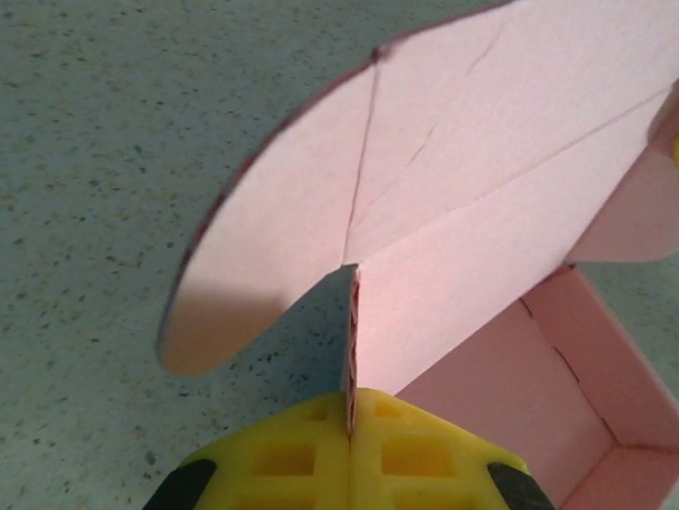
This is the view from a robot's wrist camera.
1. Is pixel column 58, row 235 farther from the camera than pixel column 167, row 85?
No
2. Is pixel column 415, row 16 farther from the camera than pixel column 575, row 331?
Yes
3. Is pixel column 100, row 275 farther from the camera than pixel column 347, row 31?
No
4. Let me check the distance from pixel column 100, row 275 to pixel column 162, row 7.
They're about 159mm apart.
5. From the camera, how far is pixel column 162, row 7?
Somewhere near 244mm.
